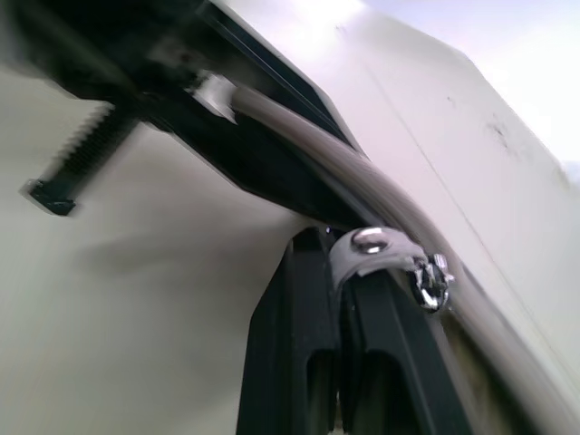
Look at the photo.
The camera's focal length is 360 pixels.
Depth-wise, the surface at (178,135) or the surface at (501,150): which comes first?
surface at (178,135)
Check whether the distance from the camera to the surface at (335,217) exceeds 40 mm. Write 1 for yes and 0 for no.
1
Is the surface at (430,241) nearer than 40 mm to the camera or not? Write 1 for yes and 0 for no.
0
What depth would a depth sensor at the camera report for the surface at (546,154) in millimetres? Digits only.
553
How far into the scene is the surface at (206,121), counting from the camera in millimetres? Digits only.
97
